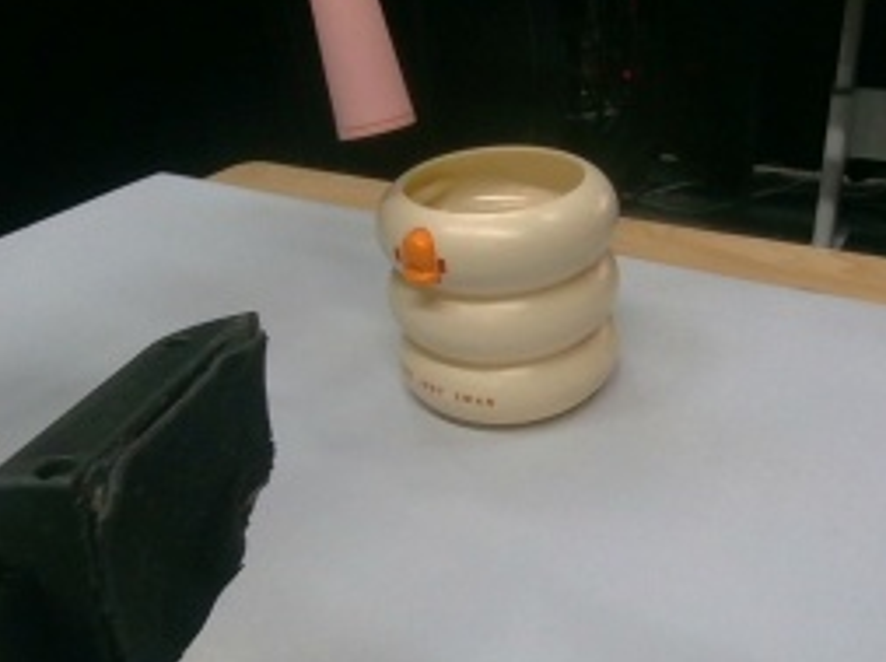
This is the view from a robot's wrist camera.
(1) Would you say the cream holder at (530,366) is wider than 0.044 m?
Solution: Yes
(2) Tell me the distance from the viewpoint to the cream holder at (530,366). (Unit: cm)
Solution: 31.6 cm
